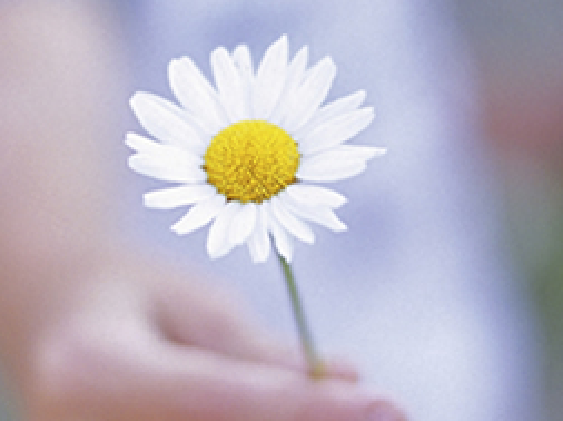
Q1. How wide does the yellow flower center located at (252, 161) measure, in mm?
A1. 16 millimetres

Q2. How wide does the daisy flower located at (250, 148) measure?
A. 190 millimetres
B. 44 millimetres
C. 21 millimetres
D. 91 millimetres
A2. B.

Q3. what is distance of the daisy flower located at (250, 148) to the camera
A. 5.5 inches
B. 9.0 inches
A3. B.

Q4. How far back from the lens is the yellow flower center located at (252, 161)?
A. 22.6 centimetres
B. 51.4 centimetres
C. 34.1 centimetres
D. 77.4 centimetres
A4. A.

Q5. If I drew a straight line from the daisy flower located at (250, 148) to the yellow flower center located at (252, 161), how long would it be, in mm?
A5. 3 millimetres

